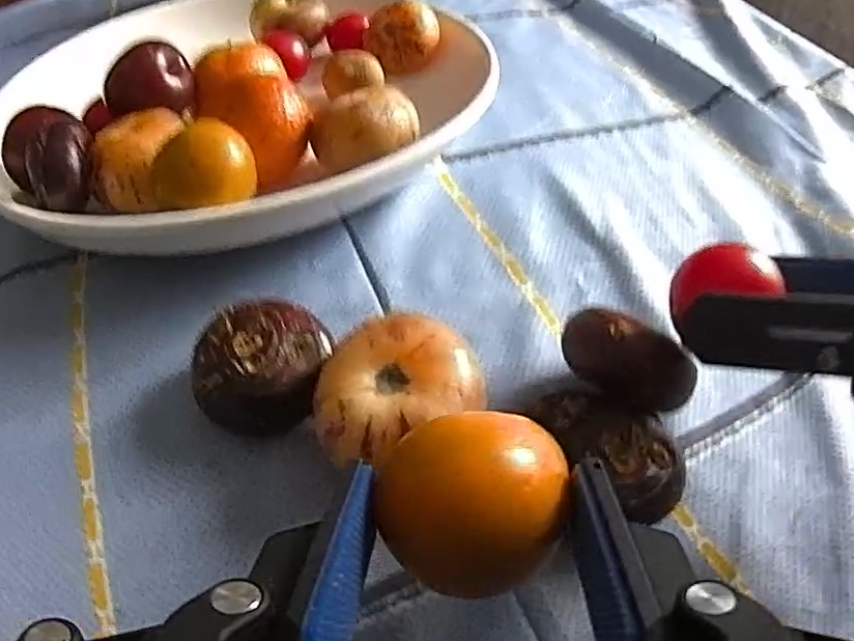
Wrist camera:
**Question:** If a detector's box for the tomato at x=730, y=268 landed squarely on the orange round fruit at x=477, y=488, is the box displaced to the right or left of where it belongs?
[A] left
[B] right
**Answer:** A

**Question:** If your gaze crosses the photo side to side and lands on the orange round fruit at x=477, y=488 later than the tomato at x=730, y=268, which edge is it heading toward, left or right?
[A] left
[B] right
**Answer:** A

